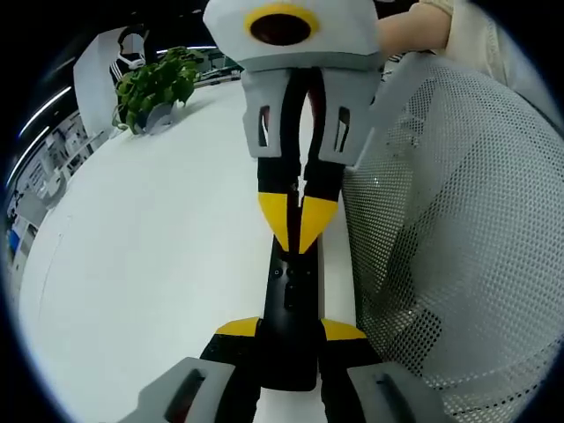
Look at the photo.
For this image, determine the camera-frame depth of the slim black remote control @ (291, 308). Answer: roughly 11.9 centimetres
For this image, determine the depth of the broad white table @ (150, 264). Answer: roughly 15.1 centimetres
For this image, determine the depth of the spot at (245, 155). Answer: roughly 27.0 centimetres
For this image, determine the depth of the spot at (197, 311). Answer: roughly 12.7 centimetres
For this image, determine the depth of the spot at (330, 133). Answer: roughly 9.6 centimetres
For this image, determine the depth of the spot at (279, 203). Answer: roughly 12.0 centimetres
